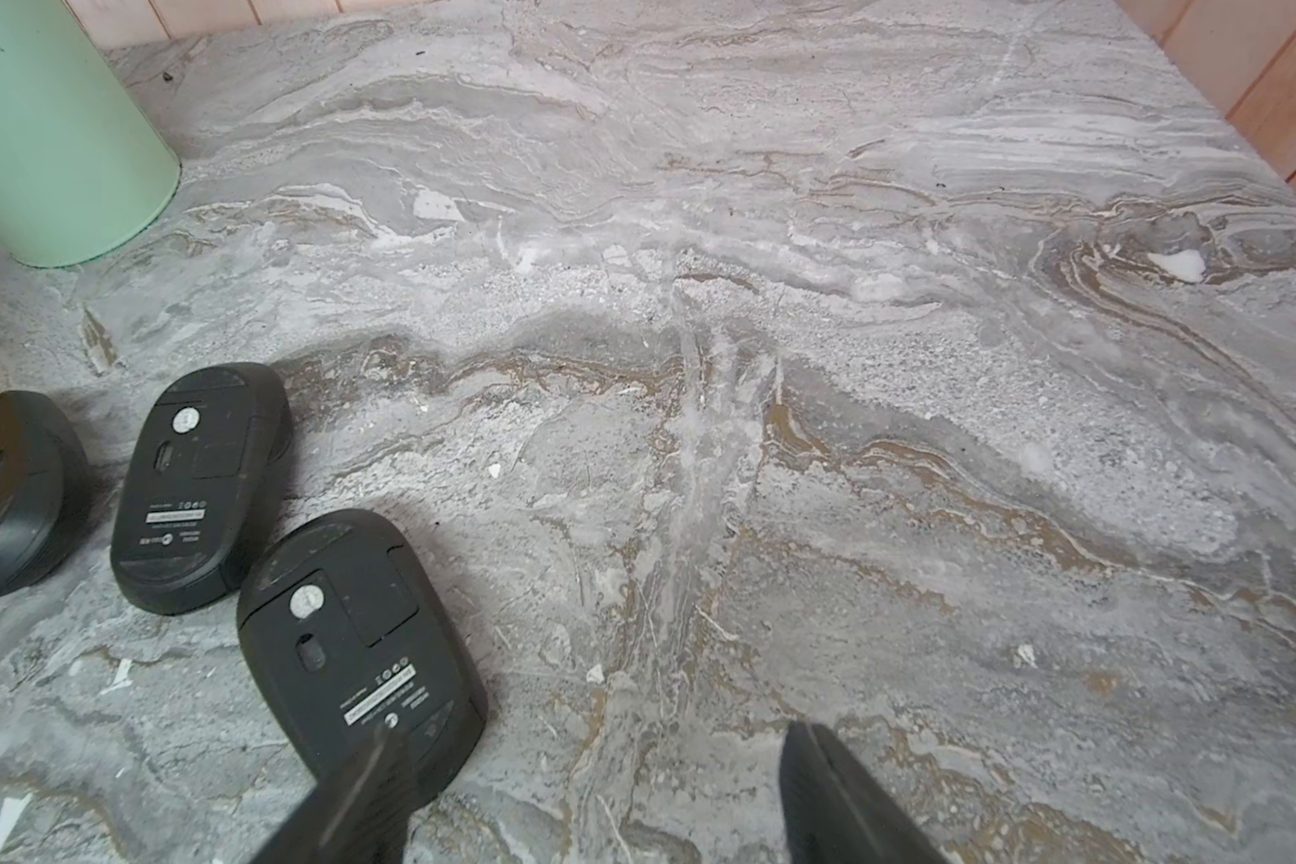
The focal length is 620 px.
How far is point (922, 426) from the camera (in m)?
0.255
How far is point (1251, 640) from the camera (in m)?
0.204
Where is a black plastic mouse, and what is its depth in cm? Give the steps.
Position in the image: (206, 476)
Edges: (129, 467), (279, 507)
Size in the image = √((279 - 129)² + (507 - 467)²) = 155 px
True size ≈ 6.0 cm
Distance = focal length · true size / size in the image = 620 · 6.0 / 155 = 24.0 cm
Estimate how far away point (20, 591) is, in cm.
25.7
